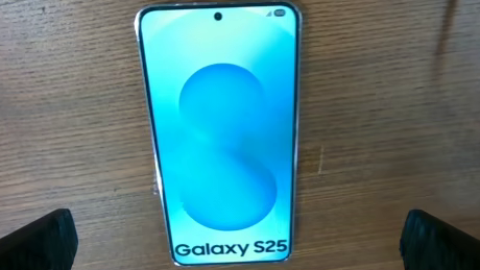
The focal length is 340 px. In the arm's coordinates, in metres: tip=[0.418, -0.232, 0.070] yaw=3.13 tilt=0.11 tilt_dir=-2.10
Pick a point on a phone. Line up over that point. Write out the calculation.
Phone: pixel (219, 48)
Where the gripper would land: (232, 124)
Offset right in the image ≈ -0.006 m
Offset up in the image ≈ 0.036 m
Image right, in the arm's axes = (cos(yaw), sin(yaw)) = (cos(3.13), sin(3.13)) = (-1.000, 0.012)
Image up, in the arm's axes = (-sin(yaw), cos(yaw)) = (-0.012, -1.000)
Move = offset right * image right + offset up * image up = -0.006 * (-1.000, 0.012) + 0.036 * (-0.012, -1.000) = (0.006, -0.036) m
Target = tip + move = (0.418, -0.232) + (0.006, -0.036) = (0.424, -0.268) m
Length of the move = sqrt(0.006^2 + (-0.036)^2) = 0.036 m
Lined up before moving (within 0.02 m)? 0.036 >= 0.02, so no
